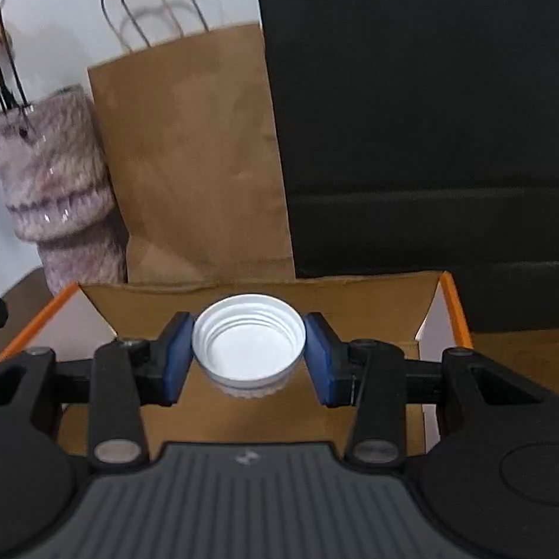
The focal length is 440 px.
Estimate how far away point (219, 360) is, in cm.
11.8
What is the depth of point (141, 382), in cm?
9.0
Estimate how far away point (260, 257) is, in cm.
41.2
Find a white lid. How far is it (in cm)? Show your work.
Location: (249, 340)
Opposite edges: (192, 341), (304, 341)
Apparent size = 304 - 192 = 112 px
True size ~ 3.2 cm
Depth = focal length * true size / apparent size = 440 * 3.2 / 112 = 12.6 cm
